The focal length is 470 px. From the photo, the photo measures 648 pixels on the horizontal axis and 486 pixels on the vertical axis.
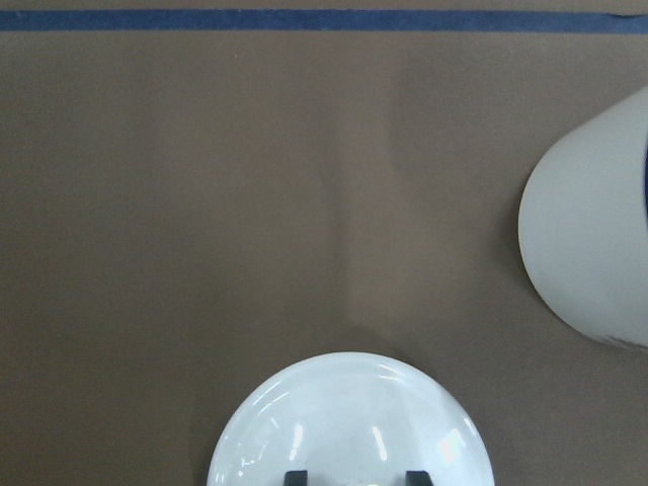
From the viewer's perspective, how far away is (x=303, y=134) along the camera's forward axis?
0.207m

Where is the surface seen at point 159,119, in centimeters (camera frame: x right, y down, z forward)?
(-7.3, -5.6, 20.8)

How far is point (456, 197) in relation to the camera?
203 mm

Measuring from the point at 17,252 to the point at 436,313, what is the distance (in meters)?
0.185

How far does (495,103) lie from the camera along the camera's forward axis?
20.5 cm

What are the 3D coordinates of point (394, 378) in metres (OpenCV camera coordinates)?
(0.026, 0.050, 0.177)

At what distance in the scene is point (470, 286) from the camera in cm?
20.1

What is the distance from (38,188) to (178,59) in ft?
0.278

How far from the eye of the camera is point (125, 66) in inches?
8.28

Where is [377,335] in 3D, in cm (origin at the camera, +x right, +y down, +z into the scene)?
(2.3, 3.9, 20.1)

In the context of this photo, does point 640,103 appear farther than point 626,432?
No

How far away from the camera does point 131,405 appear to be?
0.201 m

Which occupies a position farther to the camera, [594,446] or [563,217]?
[594,446]

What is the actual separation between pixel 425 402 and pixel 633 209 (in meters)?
0.096

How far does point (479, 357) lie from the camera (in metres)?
0.199

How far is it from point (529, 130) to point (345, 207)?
86 mm

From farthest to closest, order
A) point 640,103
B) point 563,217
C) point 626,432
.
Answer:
point 626,432 > point 563,217 > point 640,103

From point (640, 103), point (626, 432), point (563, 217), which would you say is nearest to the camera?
point (640, 103)

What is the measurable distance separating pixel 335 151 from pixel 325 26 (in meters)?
0.057

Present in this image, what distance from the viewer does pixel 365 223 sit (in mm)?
204

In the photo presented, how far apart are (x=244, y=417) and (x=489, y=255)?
0.396ft

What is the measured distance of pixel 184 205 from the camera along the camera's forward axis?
0.206 m

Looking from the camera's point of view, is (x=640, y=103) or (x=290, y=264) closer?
(x=640, y=103)
